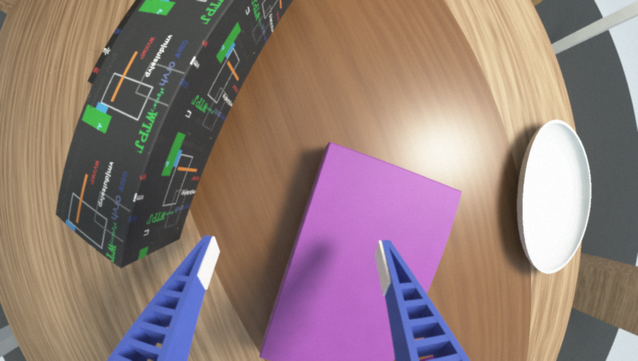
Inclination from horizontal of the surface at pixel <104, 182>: 0 deg
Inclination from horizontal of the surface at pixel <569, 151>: 35 deg
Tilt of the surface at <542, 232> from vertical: 90 deg
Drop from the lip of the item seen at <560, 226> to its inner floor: 1.9 cm
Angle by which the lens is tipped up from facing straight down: 5 deg
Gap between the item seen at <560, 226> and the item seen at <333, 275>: 7.0 cm
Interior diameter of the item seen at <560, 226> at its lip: 14.6 cm
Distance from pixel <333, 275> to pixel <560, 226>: 26.0 cm
